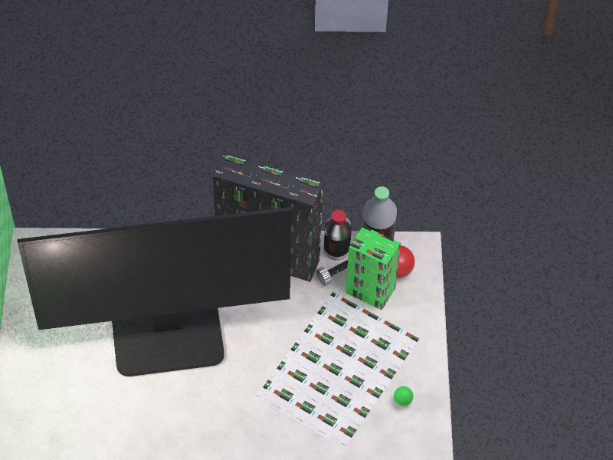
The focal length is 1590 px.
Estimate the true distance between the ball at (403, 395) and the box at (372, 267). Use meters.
0.26 metres
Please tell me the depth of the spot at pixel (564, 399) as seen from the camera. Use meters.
3.94 metres
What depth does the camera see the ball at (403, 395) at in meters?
3.15 metres
